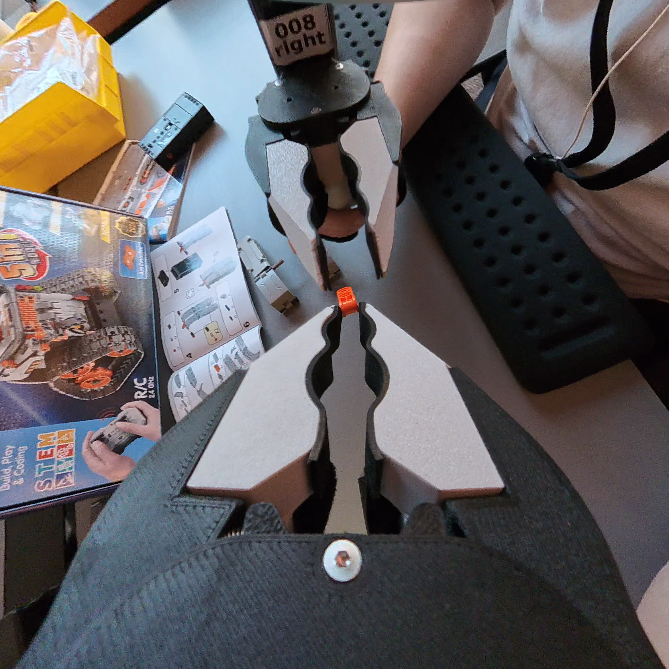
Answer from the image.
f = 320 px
(1) what's the real distance pixel (635, 263) to the grey worktop at (584, 449)
Give it in inches.
Solution: 6.8
(2) Need the closer of pixel (93, 51) and the grey worktop at (584, 449) to the camera.
Solution: grey worktop at (584, 449)
(3) Tell me which of pixel (207, 470) and pixel (635, 263) sits nearer to the lens.
Solution: pixel (207, 470)
(4) Give me the depth of pixel (26, 350). Give it in inches.
Solution: 12.1
(5) Pixel (93, 51) is how far from pixel (26, 350)? Give it in inches.
Solution: 20.0
(6) How far away does pixel (605, 243) sit from the point where this was shot? Give it in inches.
Solution: 10.7
